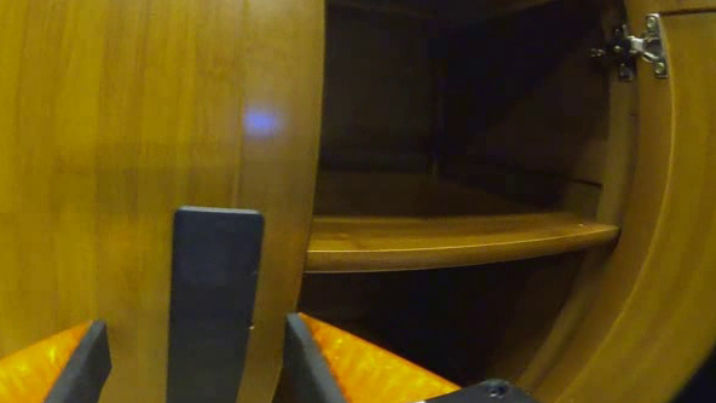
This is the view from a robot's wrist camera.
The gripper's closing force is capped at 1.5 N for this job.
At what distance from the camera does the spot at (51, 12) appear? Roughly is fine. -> 80 mm.
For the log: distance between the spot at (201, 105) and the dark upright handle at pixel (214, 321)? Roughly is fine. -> 81 mm.
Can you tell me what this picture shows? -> A close-up view of a wooden cabinet with its right door open, showing a dark interior with a shelf, while orange and dark gripper fingers reach in from the bottom edge.
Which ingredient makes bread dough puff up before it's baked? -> Yeast
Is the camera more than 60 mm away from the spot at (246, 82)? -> Yes.
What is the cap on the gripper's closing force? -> The closing force is capped at 1.5 N.
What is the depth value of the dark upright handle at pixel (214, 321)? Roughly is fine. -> 119 mm.
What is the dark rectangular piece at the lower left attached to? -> The wooden door on the left
